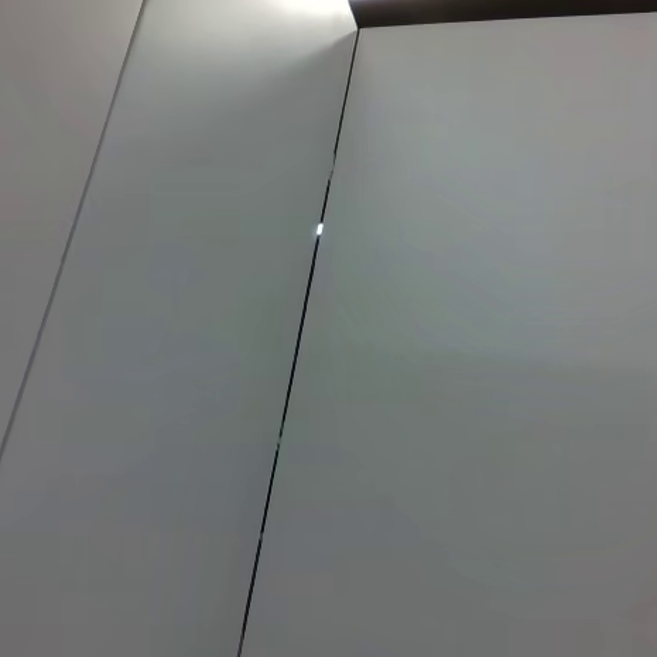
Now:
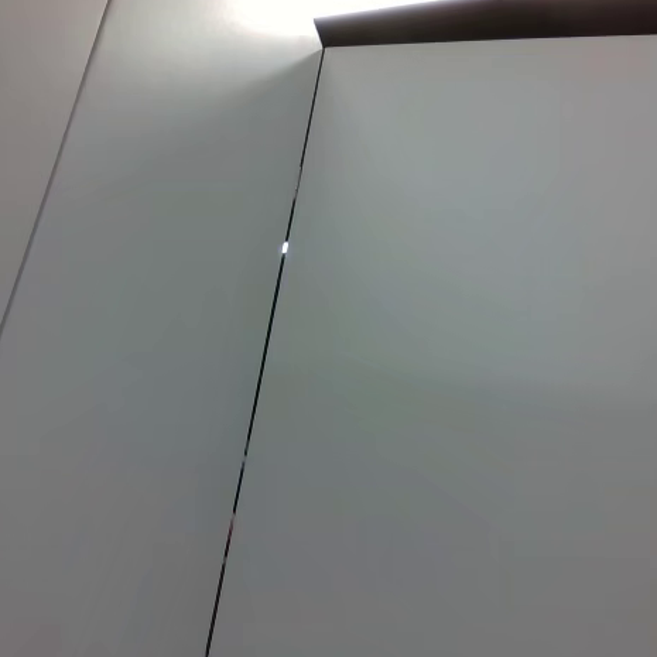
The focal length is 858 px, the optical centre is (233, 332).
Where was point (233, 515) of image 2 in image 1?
[268, 495]
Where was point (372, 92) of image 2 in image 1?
[407, 74]
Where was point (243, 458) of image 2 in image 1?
[278, 440]
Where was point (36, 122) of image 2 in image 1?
[76, 111]
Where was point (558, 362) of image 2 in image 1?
[593, 344]
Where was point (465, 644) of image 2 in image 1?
[497, 622]
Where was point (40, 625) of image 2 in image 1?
[82, 596]
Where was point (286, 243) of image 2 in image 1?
[320, 225]
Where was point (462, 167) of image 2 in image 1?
[498, 149]
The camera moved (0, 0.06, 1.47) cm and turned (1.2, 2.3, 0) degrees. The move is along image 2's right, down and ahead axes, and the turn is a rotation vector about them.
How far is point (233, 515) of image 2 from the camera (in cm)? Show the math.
Match in image 1: (268, 495)
Lens distortion: small
With the camera's turn undone = (268, 495) rotated by (-1.2, -2.3, 0) degrees = (234, 514)
Disparity in x = 234 − 233 = 1 px, too small to triangulate
Depth ≈ 88.2 cm
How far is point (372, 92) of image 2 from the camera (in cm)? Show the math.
Match in image 1: (407, 74)
Lens distortion: small
With the camera's turn undone = (407, 74) rotated by (-1.2, -2.3, 0) degrees = (370, 95)
Disparity in y = 95 − 92 = 3 px, too small to triangulate
Depth ≈ 101.8 cm
